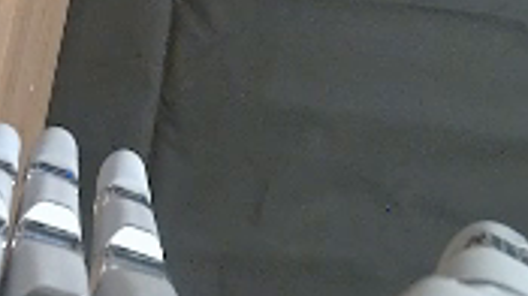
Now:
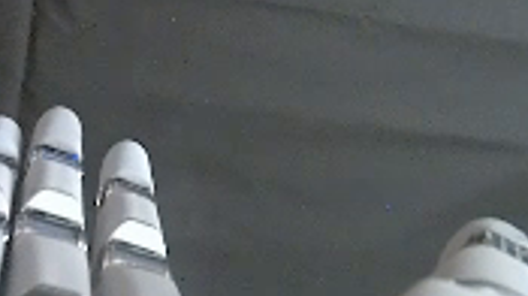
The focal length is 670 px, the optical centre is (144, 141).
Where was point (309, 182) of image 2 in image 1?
[467, 203]
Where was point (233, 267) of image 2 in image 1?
[380, 292]
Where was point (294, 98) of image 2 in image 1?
[451, 110]
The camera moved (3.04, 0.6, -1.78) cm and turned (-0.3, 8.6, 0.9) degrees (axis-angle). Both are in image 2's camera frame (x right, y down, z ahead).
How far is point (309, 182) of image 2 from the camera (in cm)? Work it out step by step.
Match in image 1: (467, 203)
Lens distortion: small
Without the rotation = (467, 203) rotated by (0.3, -8.6, -0.9) degrees = (351, 192)
Disparity in x = 351 - 309 = 42 px
Pixels from centre = 351 - 144 = 207 px
Depth = (focal length * move right - pixels from centre * move ahead) / disparity = (670 * 3.04 - 207 * (-1.78)) / 42 = (2036.8 - (-368.46)) / 42 = 2405.26 / 42 = 57.3 cm
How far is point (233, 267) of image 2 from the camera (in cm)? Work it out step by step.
Match in image 1: (380, 292)
Lens distortion: small, but non-square pixels can throw off triangulation
Depth ~ 56.0 cm
